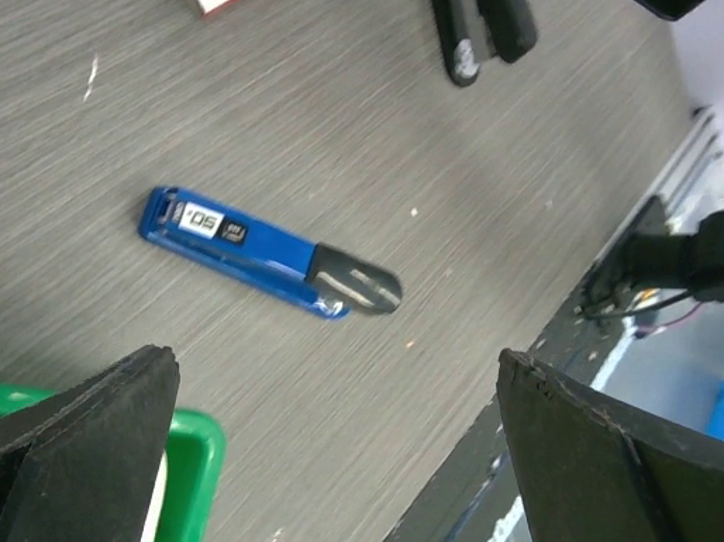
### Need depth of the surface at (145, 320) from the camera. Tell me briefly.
30.4 centimeters from the camera.

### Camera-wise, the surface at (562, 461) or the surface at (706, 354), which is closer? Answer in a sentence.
The surface at (562, 461) is the nearer one.

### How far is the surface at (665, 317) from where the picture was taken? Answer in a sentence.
I'd say 71.2 centimeters.

